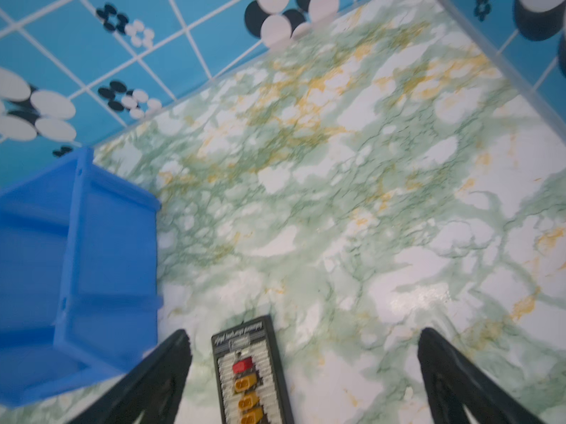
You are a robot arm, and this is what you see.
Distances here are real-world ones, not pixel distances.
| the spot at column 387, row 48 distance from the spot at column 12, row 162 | 735 millimeters |
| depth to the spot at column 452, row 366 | 73 millimeters |
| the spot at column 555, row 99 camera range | 243 millimeters |
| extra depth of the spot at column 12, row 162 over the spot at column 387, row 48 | 163 millimeters |
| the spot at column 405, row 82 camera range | 312 millimeters |
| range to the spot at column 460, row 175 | 257 millimeters |
